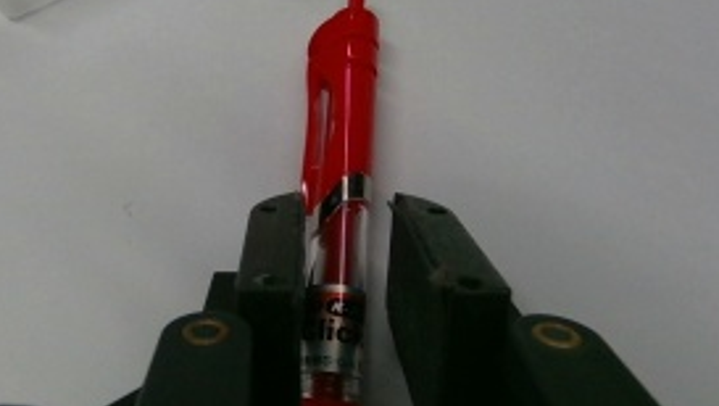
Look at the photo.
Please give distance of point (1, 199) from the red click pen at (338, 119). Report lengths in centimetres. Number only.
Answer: 7.8
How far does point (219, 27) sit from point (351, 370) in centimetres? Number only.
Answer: 9.5
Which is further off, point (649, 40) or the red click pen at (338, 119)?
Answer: point (649, 40)
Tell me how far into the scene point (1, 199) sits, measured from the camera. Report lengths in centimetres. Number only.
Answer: 11.9
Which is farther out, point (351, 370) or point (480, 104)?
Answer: point (480, 104)
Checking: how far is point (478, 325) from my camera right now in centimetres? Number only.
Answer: 7.1
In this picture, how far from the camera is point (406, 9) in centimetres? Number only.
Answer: 14.7
